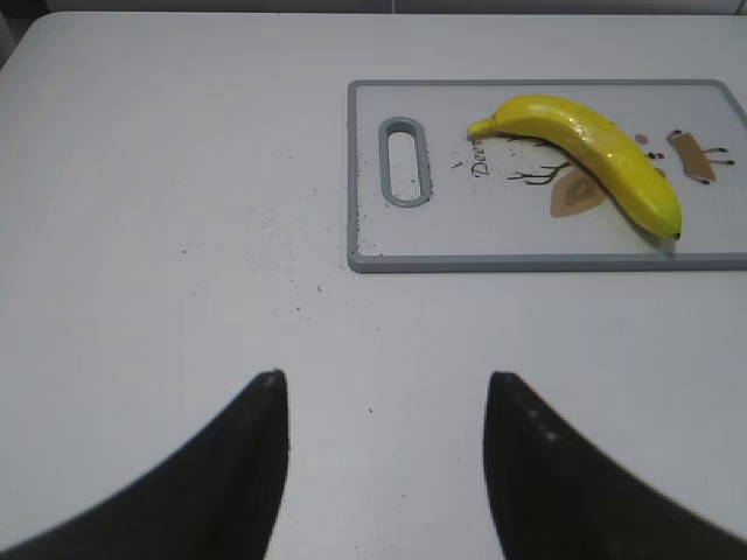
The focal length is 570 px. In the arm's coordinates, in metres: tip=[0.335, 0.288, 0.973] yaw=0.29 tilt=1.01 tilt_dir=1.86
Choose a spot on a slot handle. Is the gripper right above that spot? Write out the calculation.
Slot handle: pixel (403, 159)
Going straight down, the gripper lands: below the picture
Error right in the picture ≈ 0.020 m
Error up in the picture ≈ 0.325 m
Picture right, in the arm's axes = (cos(yaw), sin(yaw)) = (cos(0.29), sin(0.29)) = (0.958, 0.286)
Picture up, in the arm's axes = (-sin(yaw), cos(yaw)) = (-0.286, 0.958)
Move = error right × picture right + error up × picture up = 0.020 × (0.958, 0.286) + 0.325 × (-0.286, 0.958) = (-0.074, 0.317) m
Target = tip + move = (0.335, 0.288) + (-0.074, 0.317) = (0.261, 0.605) m
Distance to move = √((-0.074)² + 0.317²) = 0.326 m
Lined up (within 0.02 m)? 0.326 ≥ 0.02, so no
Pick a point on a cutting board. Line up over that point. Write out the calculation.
Cutting board: pixel (374, 250)
Going straight down, the gripper lands: below the picture
Error right in the picture ≈ -0.004 m
Error up in the picture ≈ 0.219 m
Picture right, in the arm's axes = (cos(yaw), sin(yaw)) = (cos(0.29), sin(0.29)) = (0.958, 0.286)
Picture up, in the arm's axes = (-sin(yaw), cos(yaw)) = (-0.286, 0.958)
Move = error right × picture right + error up × picture up = -0.004 × (0.958, 0.286) + 0.219 × (-0.286, 0.958) = (-0.066, 0.209) m
Target = tip + move = (0.335, 0.288) + (-0.066, 0.209) = (0.269, 0.497) m
Distance to move = √((-0.066)² + 0.209²) = 0.219 m
Lined up before moving (within 0.02 m)? 0.219 ≥ 0.02, so no
